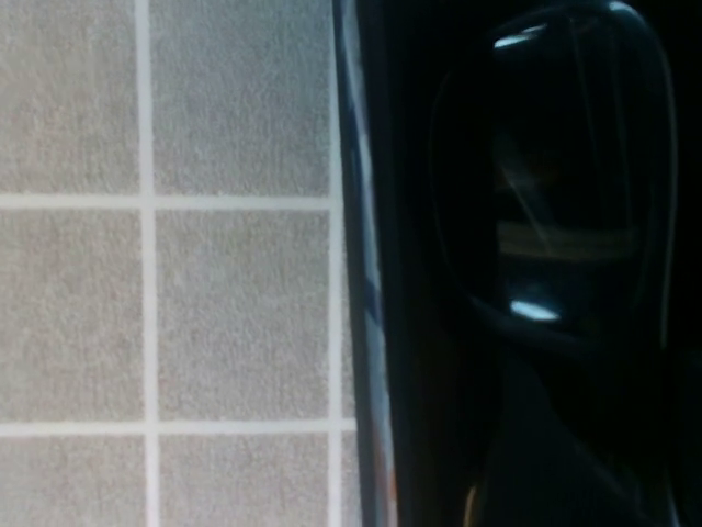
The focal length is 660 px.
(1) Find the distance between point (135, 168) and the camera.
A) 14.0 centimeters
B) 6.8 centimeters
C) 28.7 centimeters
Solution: A) 14.0 centimeters
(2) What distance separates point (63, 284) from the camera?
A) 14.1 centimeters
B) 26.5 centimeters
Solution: A) 14.1 centimeters
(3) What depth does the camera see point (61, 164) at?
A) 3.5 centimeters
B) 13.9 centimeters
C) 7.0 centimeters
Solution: B) 13.9 centimeters
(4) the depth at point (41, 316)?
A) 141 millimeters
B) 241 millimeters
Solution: A) 141 millimeters
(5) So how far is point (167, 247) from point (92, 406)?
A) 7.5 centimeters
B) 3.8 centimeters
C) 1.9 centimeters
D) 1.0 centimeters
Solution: B) 3.8 centimeters
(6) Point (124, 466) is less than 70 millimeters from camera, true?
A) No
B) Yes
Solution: A) No
